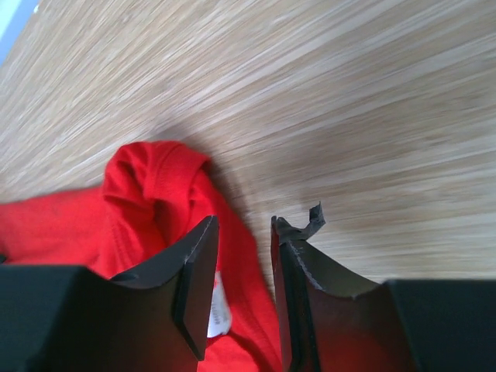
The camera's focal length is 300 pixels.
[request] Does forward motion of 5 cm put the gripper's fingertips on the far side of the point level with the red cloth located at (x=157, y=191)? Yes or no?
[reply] Yes.
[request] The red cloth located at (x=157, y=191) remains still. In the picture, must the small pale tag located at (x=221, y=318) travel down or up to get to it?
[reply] Up.
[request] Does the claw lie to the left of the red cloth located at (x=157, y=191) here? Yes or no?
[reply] No.
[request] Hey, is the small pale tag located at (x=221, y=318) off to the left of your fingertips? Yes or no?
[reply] Yes.
